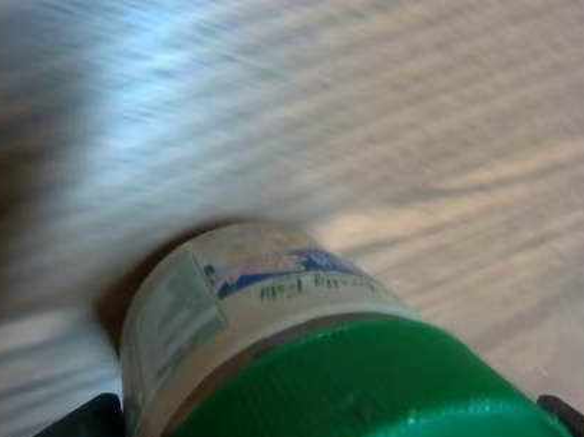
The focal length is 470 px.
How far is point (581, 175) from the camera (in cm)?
20.1
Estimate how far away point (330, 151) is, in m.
0.14
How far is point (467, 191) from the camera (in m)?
0.17
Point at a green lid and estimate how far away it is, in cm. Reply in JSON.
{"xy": [369, 424], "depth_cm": 5.6}
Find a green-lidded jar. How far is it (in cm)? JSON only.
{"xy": [330, 414], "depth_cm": 5.9}
